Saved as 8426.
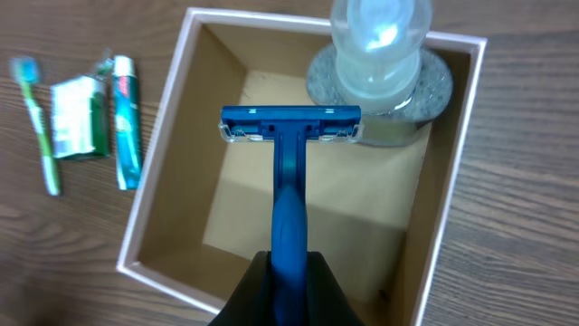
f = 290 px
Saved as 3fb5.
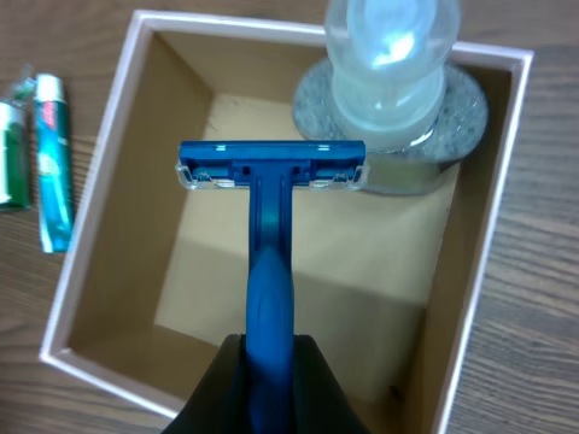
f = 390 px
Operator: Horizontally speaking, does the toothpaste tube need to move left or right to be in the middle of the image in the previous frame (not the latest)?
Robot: right
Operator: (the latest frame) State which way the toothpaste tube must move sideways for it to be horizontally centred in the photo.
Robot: right
